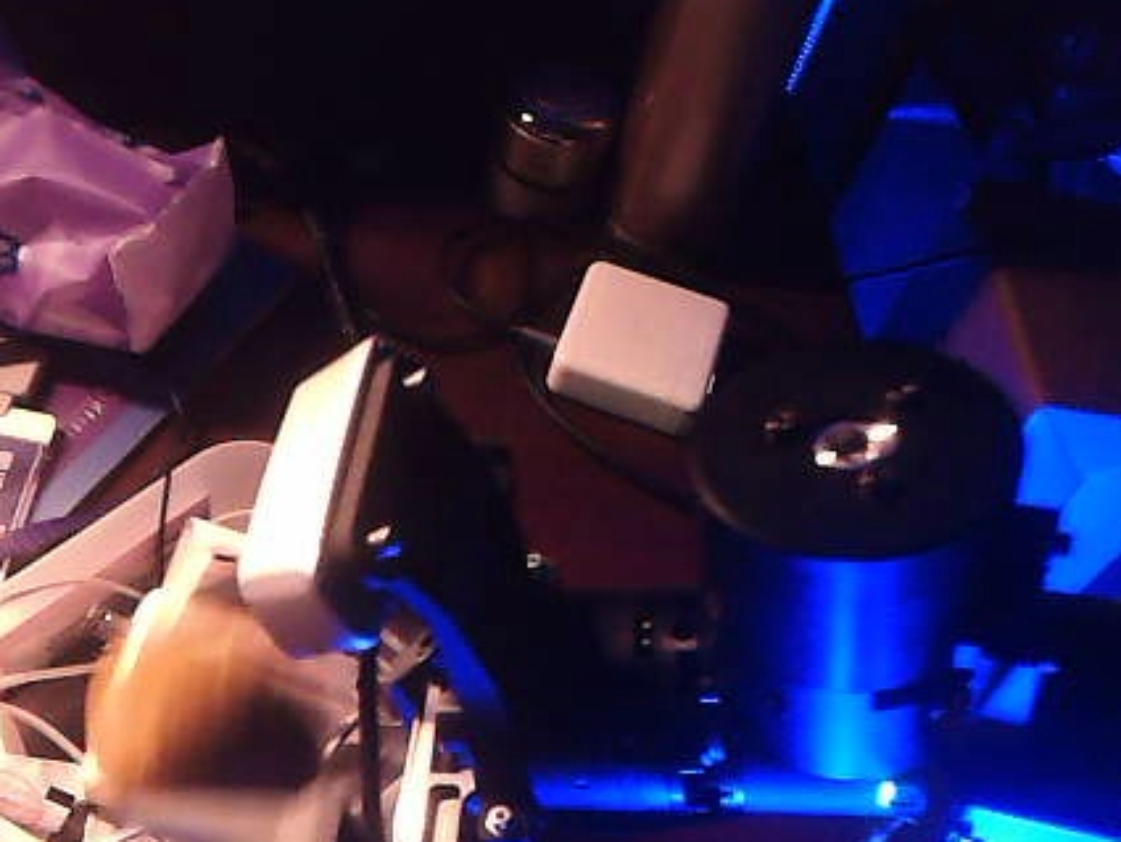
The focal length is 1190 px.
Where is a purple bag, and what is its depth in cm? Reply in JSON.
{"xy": [83, 233], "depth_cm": 52.3}
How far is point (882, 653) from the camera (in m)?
0.235
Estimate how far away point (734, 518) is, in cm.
23.3
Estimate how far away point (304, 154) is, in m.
0.679
